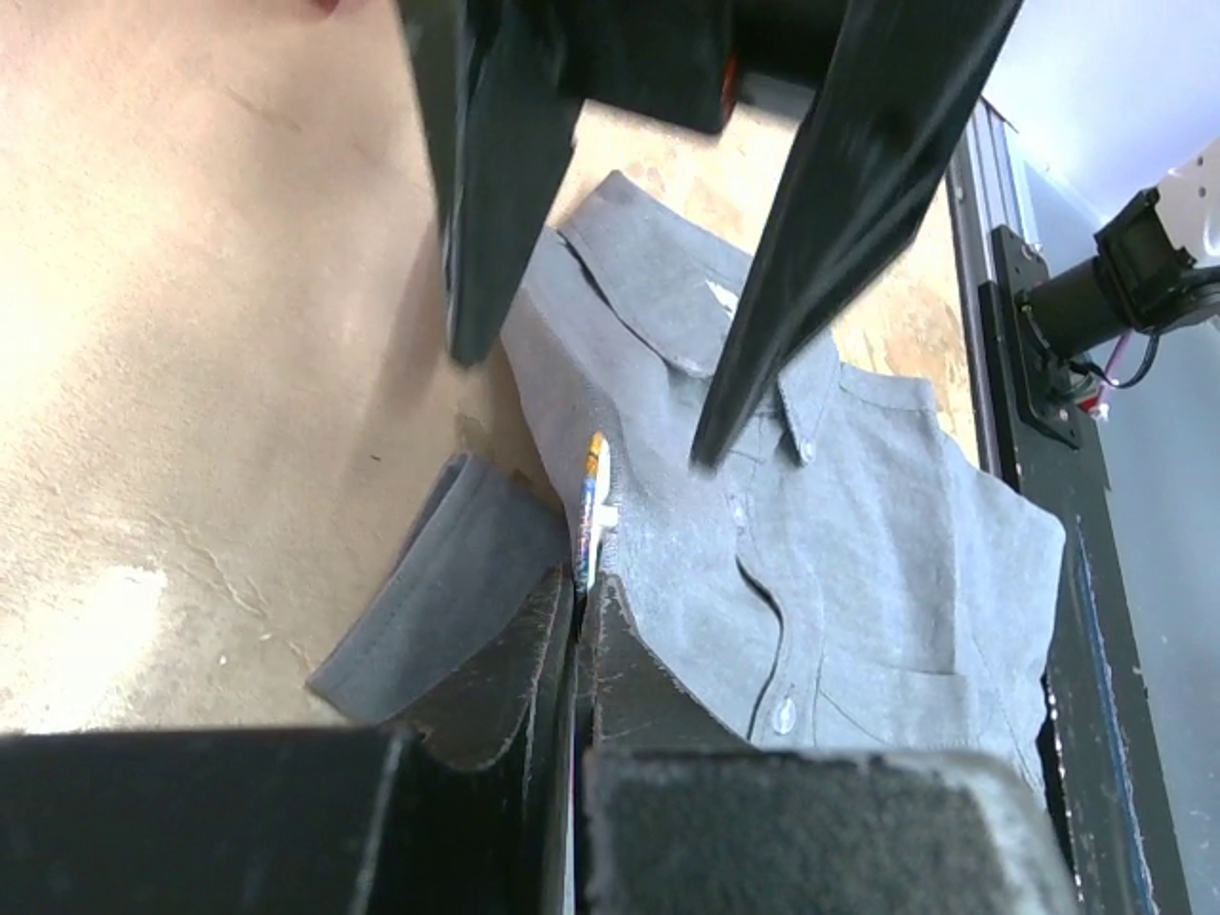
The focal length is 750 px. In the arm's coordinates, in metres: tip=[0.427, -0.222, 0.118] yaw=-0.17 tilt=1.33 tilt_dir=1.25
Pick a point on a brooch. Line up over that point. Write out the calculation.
Brooch: pixel (593, 488)
Where the gripper would land: (436, 658)
Gap right in the picture ≈ -0.005 m (measured parallel to the ground, though from here the point appears right of the landing spot)
Gap up in the picture ≈ 0.014 m
Picture right, in the arm's axes = (cos(yaw), sin(yaw)) = (cos(-0.17), sin(-0.17)) = (0.986, -0.169)
Picture up, in the arm's axes = (-sin(yaw), cos(yaw)) = (0.169, 0.986)
Move = gap right · picture right + gap up · picture up = -0.005 · (0.986, -0.169) + 0.014 · (0.169, 0.986) = (-0.003, 0.015) m
Goal = tip + move = (0.427, -0.222) + (-0.003, 0.015) = (0.424, -0.207) m
Distance to move = √((-0.003)² + 0.015²) = 0.015 m
Lined up before the move (within 0.02 m)? 0.015 < 0.02, so yes
